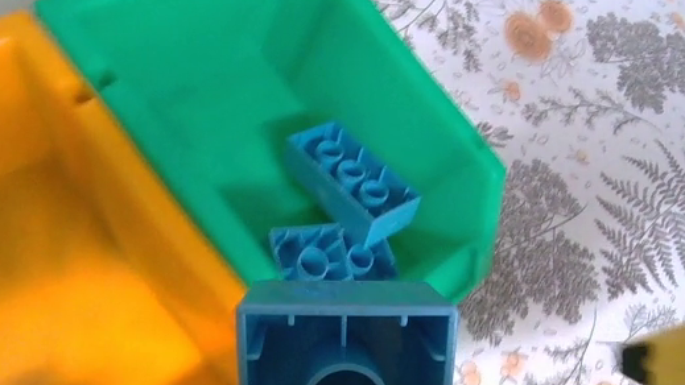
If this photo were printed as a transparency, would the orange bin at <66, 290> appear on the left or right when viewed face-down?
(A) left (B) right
(B)

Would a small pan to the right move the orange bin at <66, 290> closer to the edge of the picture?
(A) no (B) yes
(B)

